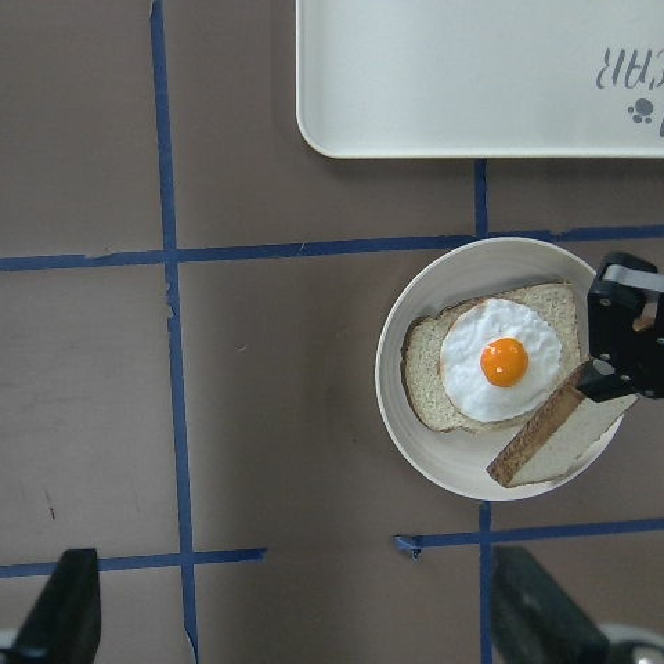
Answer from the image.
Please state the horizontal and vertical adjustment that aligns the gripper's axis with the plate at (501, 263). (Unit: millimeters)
right: 184 millimeters, then up: 74 millimeters
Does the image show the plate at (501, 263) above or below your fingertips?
above
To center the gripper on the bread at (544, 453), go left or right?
right
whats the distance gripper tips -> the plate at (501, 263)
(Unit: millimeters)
391 millimeters
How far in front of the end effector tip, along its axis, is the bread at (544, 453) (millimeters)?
254 millimeters
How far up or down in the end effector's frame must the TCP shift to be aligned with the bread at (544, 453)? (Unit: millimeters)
down: 48 millimeters
